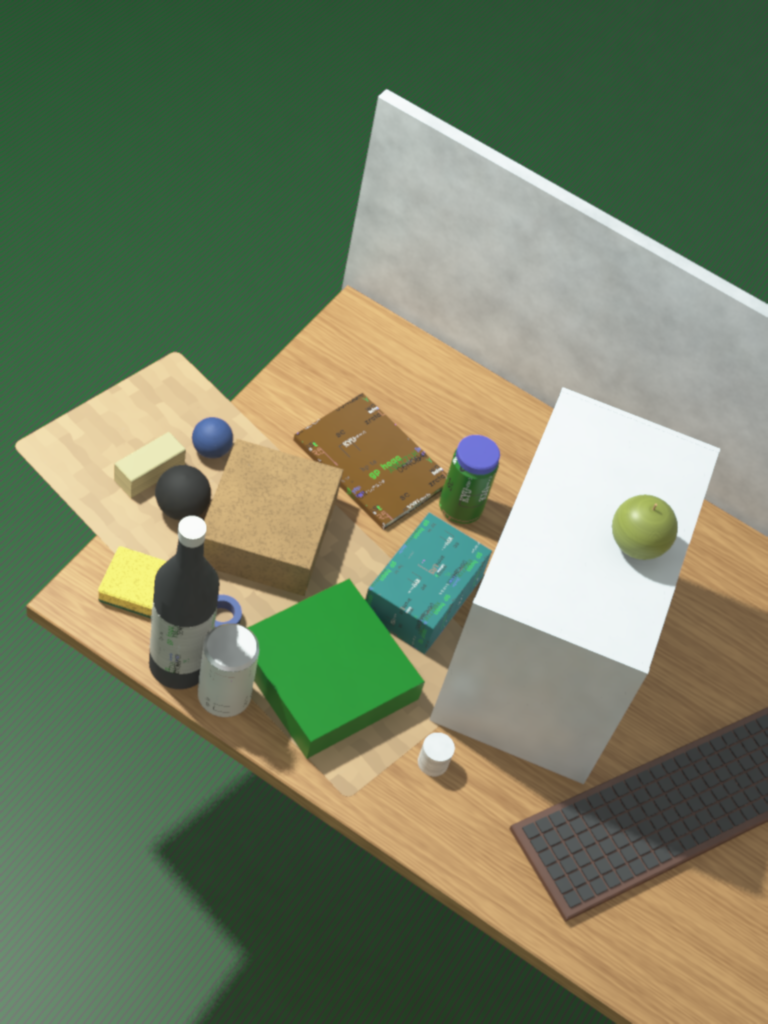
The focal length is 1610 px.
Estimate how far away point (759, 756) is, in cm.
204.5
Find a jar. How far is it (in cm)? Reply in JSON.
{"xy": [469, 479], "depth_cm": 211.6}
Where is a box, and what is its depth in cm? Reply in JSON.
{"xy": [331, 668], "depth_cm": 198.8}
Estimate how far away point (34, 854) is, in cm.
281.3
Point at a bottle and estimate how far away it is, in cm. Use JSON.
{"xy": [183, 609], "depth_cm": 184.1}
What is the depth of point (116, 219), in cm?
371.2
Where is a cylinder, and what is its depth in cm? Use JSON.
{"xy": [435, 754], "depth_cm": 194.8}
